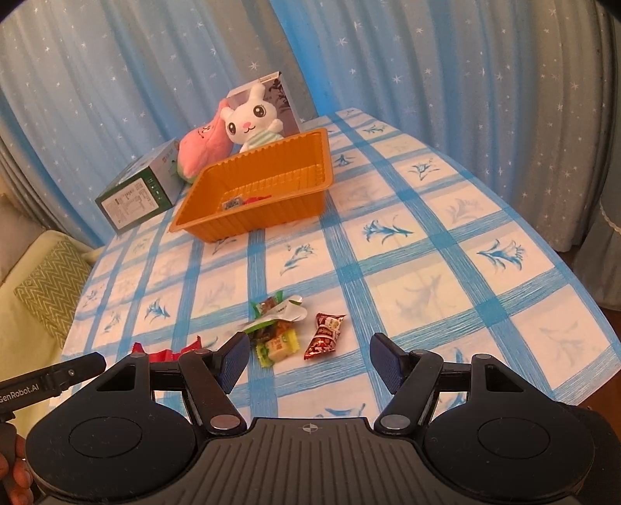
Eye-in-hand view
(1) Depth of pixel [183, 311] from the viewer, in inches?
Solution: approximately 15.0 in
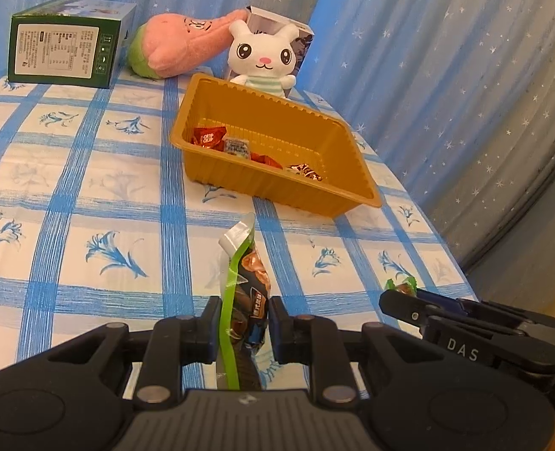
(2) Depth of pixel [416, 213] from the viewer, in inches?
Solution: approximately 22.2 in
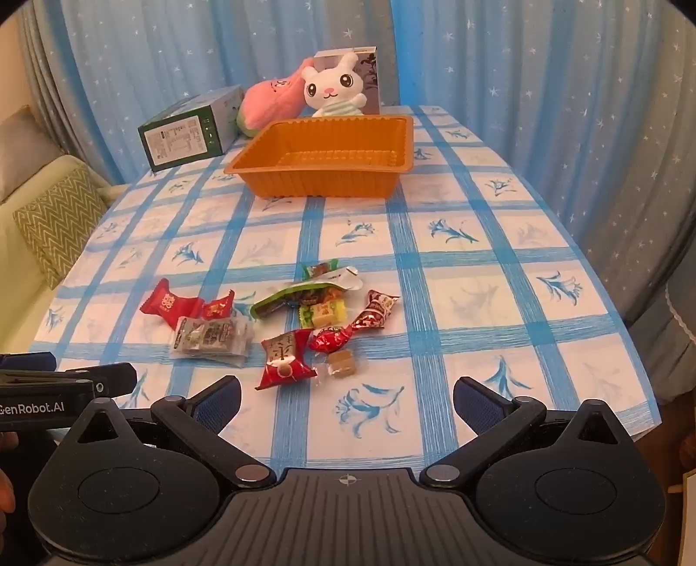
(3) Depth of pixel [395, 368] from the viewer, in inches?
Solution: approximately 10.8 in
